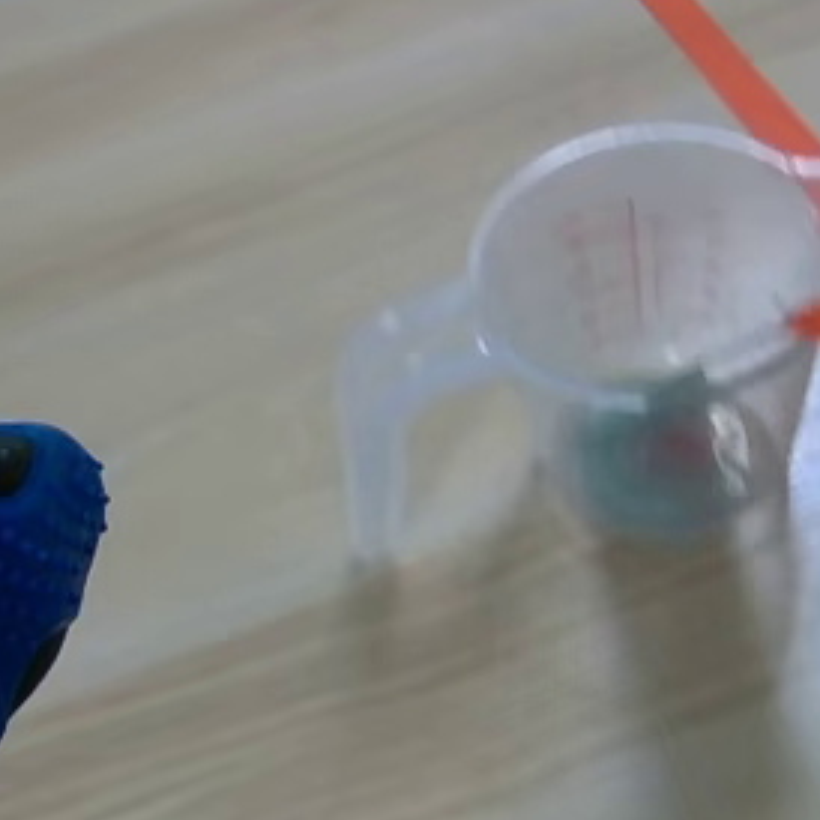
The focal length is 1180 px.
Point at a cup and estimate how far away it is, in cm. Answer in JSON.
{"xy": [641, 258], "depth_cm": 34.6}
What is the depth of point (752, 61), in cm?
46.5
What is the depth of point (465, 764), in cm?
31.3
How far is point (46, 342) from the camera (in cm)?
42.7
